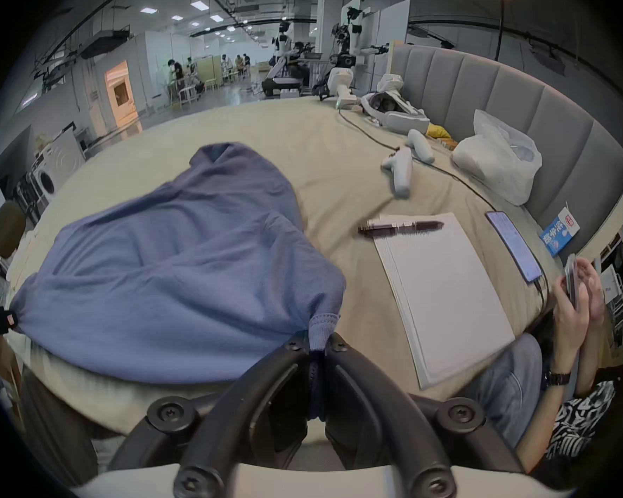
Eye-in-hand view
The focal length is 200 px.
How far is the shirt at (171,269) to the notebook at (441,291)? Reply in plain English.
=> A straight line from the shirt at (171,269) to the notebook at (441,291) would be 11.4 in long.
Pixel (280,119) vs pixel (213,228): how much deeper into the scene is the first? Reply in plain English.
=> Measured from the camera, pixel (280,119) sits behind pixel (213,228) by 12.8 in.
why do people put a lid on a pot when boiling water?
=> the lid traps heat so the water boils faster.
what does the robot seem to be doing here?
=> it seems to be handling or folding a piece of blue clothing on a bed.
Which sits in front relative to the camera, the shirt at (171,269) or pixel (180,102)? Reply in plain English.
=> Of the shirt at (171,269) and pixel (180,102), the lower depth value goes to the shirt at (171,269).
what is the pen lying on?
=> the white paper
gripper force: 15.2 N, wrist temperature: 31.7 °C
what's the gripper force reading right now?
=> the gripper force is 15.2 N.
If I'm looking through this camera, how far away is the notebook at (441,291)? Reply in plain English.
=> The depth of the notebook at (441,291) is 7.7 in.
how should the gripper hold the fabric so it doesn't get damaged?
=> grip gently, don't yank it
